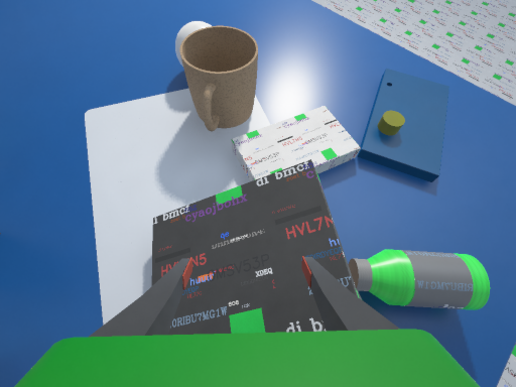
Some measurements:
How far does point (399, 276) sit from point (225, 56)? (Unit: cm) 34.7
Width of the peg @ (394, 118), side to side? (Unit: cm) 2.9
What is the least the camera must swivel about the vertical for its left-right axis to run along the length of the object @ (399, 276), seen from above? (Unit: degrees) 3
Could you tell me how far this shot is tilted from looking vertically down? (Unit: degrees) 29
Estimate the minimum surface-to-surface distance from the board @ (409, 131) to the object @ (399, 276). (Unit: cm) 10.6
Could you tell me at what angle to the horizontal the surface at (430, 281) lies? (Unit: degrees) 19
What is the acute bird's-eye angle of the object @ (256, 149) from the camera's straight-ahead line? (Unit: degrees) 60
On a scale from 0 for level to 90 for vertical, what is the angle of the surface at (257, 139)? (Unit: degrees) 0
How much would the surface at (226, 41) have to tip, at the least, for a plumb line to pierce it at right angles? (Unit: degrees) 90
